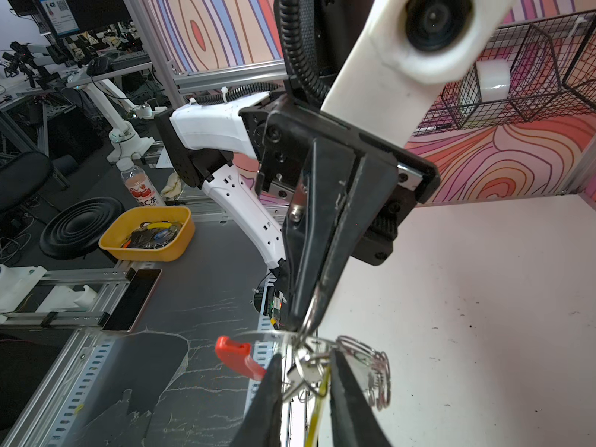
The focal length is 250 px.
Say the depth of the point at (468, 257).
Roughly 590 millimeters.

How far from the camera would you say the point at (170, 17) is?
About 512 millimeters from the camera.

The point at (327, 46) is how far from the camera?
166 millimeters or so.

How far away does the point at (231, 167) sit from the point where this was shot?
Somewhere near 442 millimeters.

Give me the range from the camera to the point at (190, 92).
584 millimeters or so.

